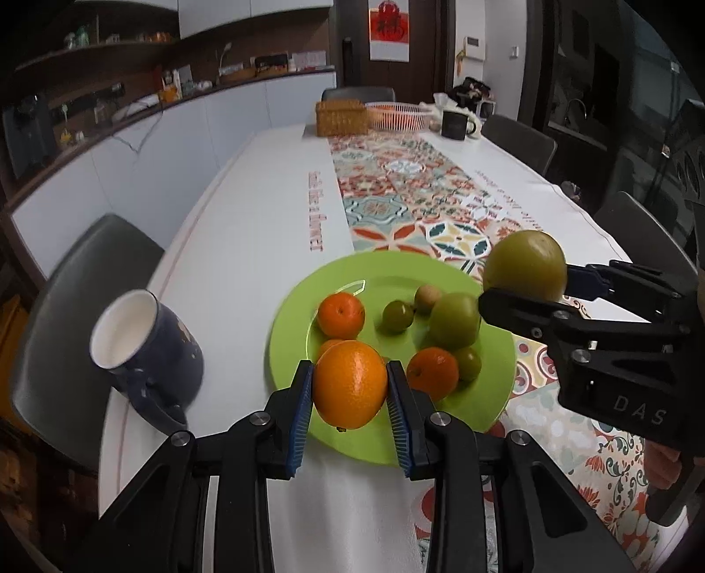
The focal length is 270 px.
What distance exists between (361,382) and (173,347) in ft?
0.526

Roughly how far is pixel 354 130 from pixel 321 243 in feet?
1.904

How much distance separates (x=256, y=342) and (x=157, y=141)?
1.232 meters

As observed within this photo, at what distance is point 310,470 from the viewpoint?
170mm

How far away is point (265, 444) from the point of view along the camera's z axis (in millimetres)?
71

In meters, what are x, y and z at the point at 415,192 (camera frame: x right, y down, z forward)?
(0.117, -0.190, 0.442)

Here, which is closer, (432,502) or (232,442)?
(232,442)

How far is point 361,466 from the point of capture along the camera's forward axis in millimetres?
172

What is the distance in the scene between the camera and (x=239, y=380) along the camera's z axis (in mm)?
221

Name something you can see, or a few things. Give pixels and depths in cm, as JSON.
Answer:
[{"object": "dark blue mug", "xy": [148, 344], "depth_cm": 15.1}, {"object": "white basket", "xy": [397, 117], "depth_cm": 71.0}, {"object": "green plate", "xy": [388, 278], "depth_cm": 28.2}, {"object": "wicker box", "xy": [342, 117], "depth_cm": 67.9}, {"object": "black mug", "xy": [455, 124], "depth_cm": 69.2}, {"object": "green apple", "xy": [455, 321], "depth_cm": 20.3}]

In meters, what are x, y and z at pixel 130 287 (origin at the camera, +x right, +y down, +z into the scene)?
(-0.327, -0.018, 0.308)

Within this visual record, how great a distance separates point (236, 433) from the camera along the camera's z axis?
6.9cm

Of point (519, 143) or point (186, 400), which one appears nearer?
point (186, 400)

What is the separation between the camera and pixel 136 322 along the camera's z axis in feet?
0.564

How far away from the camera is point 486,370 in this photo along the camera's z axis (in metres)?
0.205

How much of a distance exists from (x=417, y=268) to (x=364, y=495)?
0.734 feet

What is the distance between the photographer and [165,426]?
0.152 metres

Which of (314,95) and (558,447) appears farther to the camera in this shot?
(314,95)
